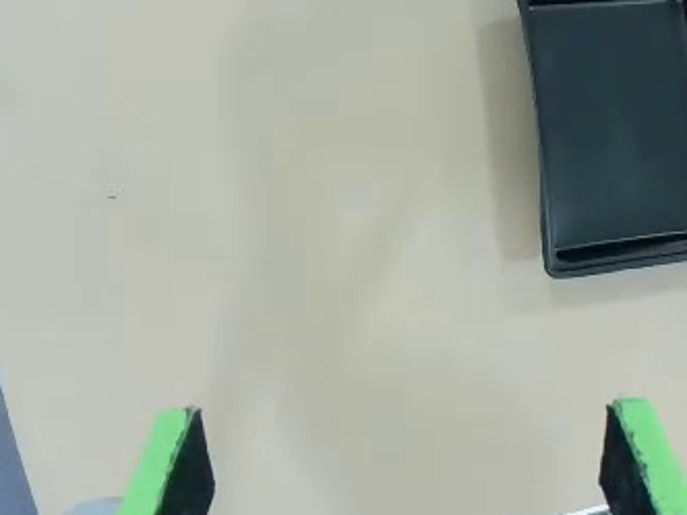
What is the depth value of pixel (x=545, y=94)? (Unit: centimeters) 46.3 cm.
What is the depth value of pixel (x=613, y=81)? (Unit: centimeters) 46.2 cm.
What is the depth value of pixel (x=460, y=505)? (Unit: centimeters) 50.1 cm.
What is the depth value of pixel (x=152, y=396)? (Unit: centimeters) 49.4 cm.
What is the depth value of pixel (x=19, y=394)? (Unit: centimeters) 49.6 cm.
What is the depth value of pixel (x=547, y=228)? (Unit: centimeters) 44.5 cm.
